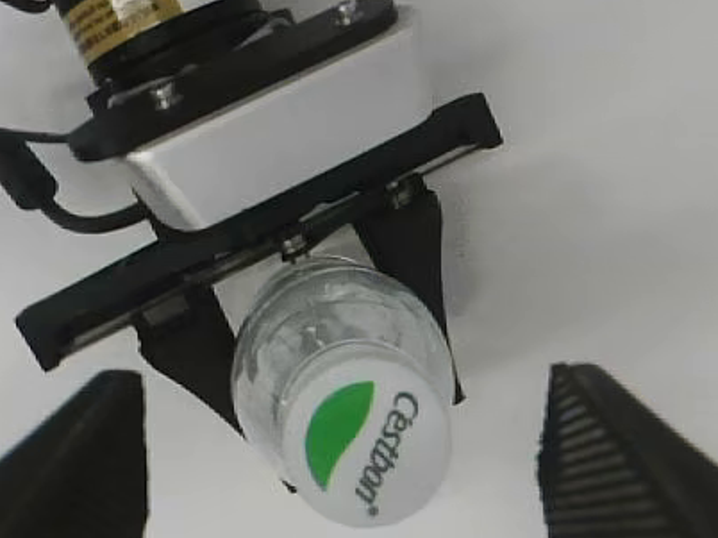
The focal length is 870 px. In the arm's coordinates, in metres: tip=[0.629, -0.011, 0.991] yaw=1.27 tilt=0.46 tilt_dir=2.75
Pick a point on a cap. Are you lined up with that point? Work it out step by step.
Cap: pixel (370, 453)
Spot straight below the gripper: (340, 398)
Gap right in the image ~ 0.005 m
Gap up in the image ~ -0.010 m
Image right, in the arm's axes = (cos(yaw), sin(yaw)) = (cos(1.27), sin(1.27)) = (0.296, 0.955)
Image up, in the arm's axes = (-sin(yaw), cos(yaw)) = (-0.955, 0.296)
Move = gap right * image right + gap up * image up = 0.005 * (0.296, 0.955) + (-0.010) * (-0.955, 0.296) = (0.011, 0.002) m
Target = tip + move = (0.629, -0.011) + (0.011, 0.002) = (0.640, -0.009) m
Length of the move = sqrt(0.011**2 + 0.002**2) = 0.011 m
Lined up (within 0.02 m)? 0.011 < 0.02, so yes
